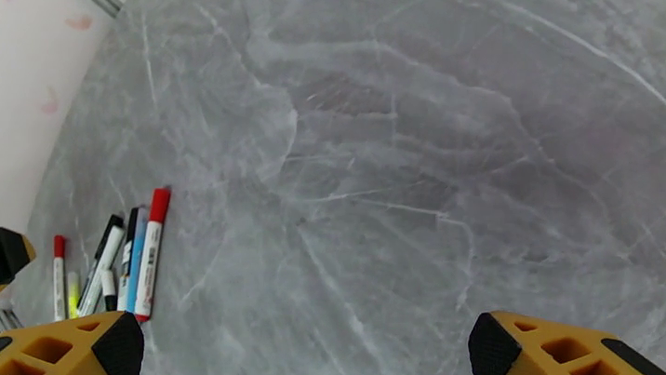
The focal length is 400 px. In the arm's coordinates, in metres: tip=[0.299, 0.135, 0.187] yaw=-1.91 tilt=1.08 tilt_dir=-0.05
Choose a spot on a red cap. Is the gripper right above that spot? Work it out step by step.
Red cap: pixel (160, 199)
Spot straight below the gripper: (434, 341)
Offset right in the image: about -0.264 m
Offset up in the image: about 0.151 m
Image right, in the arm's axes = (cos(yaw), sin(yaw)) = (cos(-1.91), sin(-1.91)) = (-0.333, -0.943)
Image up, in the arm's axes = (-sin(yaw), cos(yaw)) = (0.943, -0.333)
Move = offset right * image right + offset up * image up = -0.264 * (-0.333, -0.943) + 0.151 * (0.943, -0.333) = (0.230, 0.199) m
Goal = tip + move = (0.299, 0.135) + (0.230, 0.199) = (0.529, 0.334) m
Length of the move = sqrt(0.230^2 + 0.199^2) = 0.304 m
Lined up (within 0.02 m)? 0.304 >= 0.02, so no
